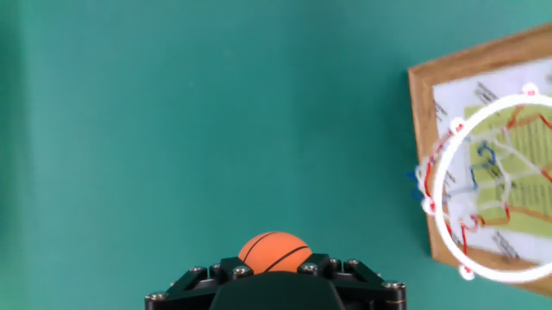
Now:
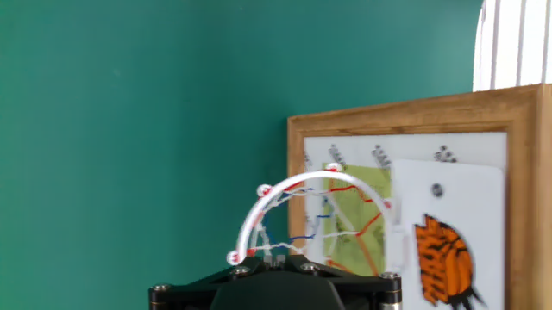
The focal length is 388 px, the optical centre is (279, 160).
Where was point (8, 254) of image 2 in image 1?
[131, 274]
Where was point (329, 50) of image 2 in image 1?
out of view
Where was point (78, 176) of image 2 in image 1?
[180, 176]
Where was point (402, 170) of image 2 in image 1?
out of view
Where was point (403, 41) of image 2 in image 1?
out of view
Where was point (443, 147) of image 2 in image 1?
out of view
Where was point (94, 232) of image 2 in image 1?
[210, 228]
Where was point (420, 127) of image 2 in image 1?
out of view
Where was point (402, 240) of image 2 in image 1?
out of view
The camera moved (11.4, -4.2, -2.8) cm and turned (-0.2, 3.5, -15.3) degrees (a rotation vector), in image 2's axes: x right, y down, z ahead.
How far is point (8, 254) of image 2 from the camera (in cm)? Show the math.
In image 1: (131, 274)
Lens distortion: small
With the camera's turn undone = (131, 274) rotated by (0.2, -3.5, 15.3) degrees = (78, 228)
Parallax in x = 78 − 8 = 70 px
Pixels from centre = 78 − 279 = -201 px
Depth = (focal length × move right − pixels from centre × move ahead) ÷ parallax = (388 × 11.4 − (-201) × (-2.8)) ÷ 70 = (4423.2 − 562.8) ÷ 70 = 3860.4 ÷ 70 = 55.1 cm
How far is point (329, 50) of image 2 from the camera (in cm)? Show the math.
In image 1: out of view, so can't triangulate
Estimated depth ≈ 55.6 cm
